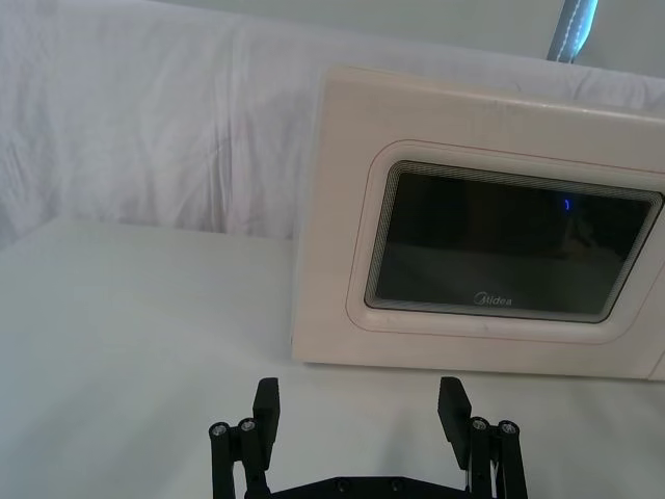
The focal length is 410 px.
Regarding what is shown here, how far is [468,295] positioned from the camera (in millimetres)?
353

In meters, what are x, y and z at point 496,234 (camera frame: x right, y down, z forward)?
(0.129, -0.013, 0.328)

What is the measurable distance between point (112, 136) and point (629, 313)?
695mm

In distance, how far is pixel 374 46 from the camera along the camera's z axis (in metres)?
0.60

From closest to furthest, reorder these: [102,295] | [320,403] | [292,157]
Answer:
[320,403]
[102,295]
[292,157]

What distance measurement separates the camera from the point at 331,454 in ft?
0.98

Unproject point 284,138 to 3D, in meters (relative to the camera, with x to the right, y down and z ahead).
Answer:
(-0.079, -0.174, 0.638)

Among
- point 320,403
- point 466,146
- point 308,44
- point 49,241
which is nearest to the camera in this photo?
point 466,146

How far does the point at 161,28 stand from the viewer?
1.870ft

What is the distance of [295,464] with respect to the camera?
290mm

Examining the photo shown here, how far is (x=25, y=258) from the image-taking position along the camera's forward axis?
0.49 meters

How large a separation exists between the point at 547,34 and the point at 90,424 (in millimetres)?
993

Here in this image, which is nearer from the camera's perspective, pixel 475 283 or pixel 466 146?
pixel 466 146

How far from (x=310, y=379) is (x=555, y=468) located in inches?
8.08

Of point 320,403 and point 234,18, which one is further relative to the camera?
point 234,18

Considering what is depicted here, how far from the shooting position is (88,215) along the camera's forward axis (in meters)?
0.66

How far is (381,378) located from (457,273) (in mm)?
121

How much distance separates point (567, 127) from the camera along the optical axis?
28.6 cm

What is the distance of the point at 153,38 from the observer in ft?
1.88

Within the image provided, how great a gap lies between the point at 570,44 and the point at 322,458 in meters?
0.94

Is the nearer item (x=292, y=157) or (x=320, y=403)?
(x=320, y=403)

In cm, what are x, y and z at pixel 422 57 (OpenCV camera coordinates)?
(12.9, -28.4, 60.3)

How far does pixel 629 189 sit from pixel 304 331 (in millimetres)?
282
